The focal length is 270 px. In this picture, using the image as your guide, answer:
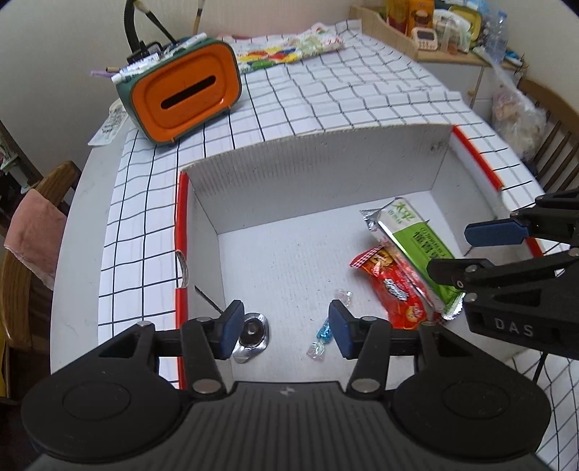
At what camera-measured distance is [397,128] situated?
229mm

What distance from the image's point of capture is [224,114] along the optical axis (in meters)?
0.45

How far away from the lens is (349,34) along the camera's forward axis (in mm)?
626

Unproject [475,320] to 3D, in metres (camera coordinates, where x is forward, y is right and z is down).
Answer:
(0.100, 0.088, 0.037)

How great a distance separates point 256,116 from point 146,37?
546 mm

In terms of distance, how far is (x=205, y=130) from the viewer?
431 millimetres

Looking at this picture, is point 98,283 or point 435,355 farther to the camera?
point 98,283

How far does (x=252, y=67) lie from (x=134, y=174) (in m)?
0.36

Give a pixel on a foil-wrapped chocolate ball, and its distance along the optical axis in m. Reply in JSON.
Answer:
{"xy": [252, 335], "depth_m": 0.244}

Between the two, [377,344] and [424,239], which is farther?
[424,239]

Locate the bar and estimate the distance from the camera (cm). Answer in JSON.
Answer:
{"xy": [416, 253], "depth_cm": 21.6}

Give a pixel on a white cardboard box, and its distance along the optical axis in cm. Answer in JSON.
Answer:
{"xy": [326, 174], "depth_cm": 26.7}

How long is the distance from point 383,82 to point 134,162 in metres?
0.51

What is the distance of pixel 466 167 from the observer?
0.738 feet

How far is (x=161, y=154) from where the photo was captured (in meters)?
0.41

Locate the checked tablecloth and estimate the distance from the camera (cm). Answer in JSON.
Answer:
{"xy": [344, 98], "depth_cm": 44.1}

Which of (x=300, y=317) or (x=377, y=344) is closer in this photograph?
(x=377, y=344)

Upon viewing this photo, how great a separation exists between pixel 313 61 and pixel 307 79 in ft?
0.32

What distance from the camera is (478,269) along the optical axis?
11.8cm

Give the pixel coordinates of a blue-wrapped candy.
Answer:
(324, 335)

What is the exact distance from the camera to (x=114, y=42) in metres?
0.51

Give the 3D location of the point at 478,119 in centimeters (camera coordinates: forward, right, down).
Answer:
(39.4, 37.7, -23.8)
